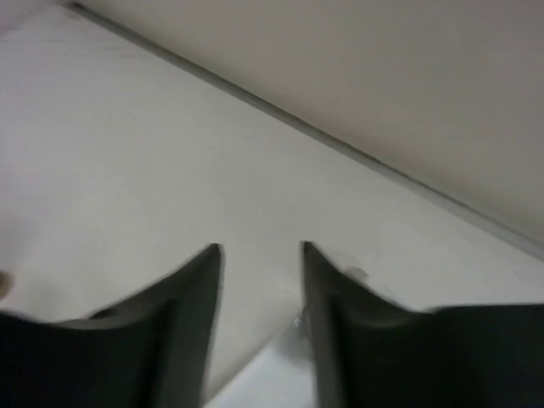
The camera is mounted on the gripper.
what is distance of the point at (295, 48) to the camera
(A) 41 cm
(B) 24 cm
A
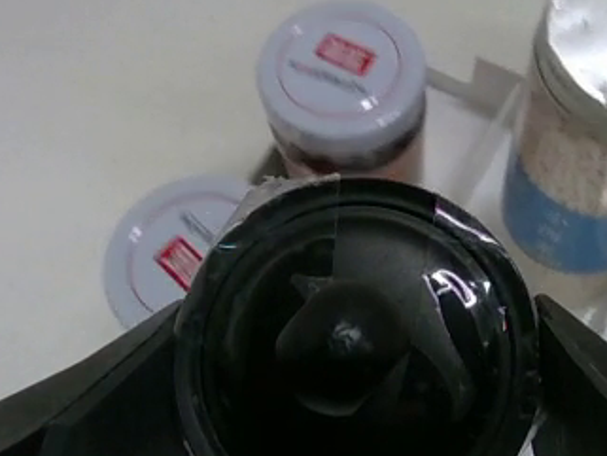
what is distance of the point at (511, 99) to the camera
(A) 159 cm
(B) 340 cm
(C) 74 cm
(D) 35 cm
D
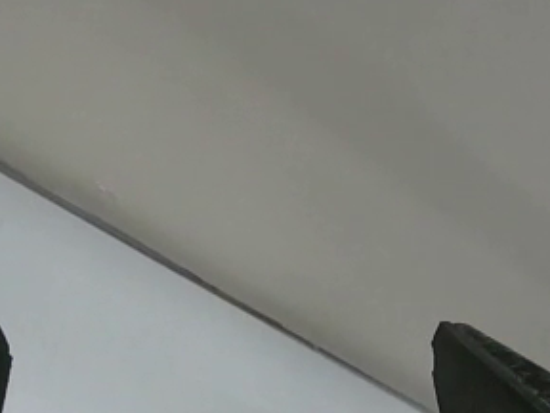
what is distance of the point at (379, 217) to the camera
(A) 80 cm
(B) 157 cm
A
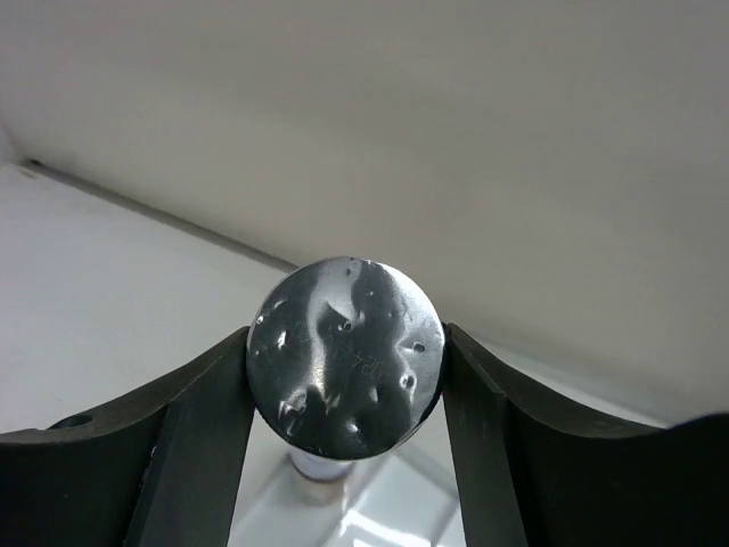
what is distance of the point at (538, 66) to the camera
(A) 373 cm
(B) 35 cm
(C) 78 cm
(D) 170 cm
B
